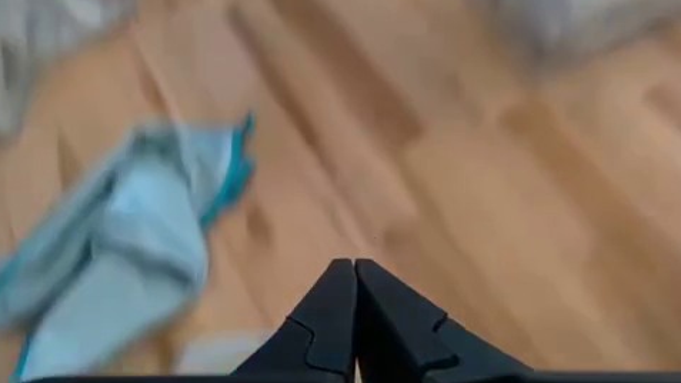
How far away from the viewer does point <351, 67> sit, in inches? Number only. 15.9
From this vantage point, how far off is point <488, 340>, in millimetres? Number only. 304
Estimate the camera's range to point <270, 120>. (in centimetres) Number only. 39.6
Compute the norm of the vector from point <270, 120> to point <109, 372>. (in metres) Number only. 0.235
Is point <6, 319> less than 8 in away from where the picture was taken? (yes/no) No
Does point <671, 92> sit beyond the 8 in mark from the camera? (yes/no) Yes
